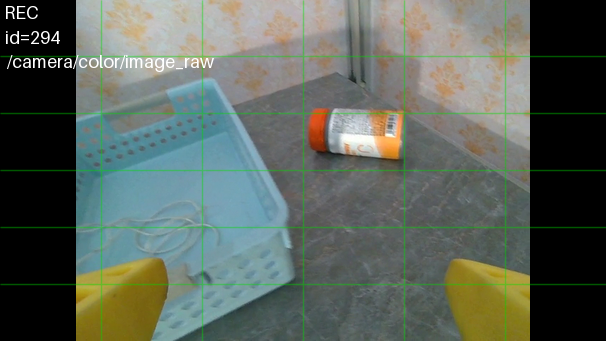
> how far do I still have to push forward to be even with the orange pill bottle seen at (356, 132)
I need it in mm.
It's 220 mm.
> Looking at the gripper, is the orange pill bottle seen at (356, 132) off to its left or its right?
Pretty sure it's right.
